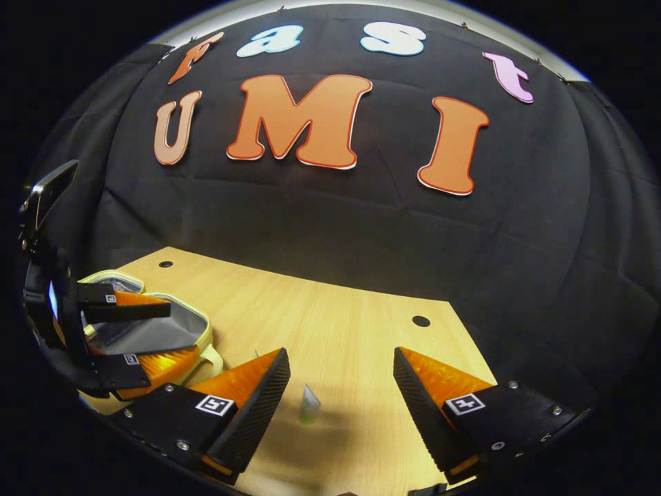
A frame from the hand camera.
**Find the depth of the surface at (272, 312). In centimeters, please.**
about 52.9 cm

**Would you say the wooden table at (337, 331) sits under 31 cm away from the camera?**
no

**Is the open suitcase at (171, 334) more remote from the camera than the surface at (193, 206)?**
no

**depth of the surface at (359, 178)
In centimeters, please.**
about 55.4 cm

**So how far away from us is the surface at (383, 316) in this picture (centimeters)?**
about 57.0 cm

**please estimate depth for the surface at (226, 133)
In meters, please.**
about 0.544 m

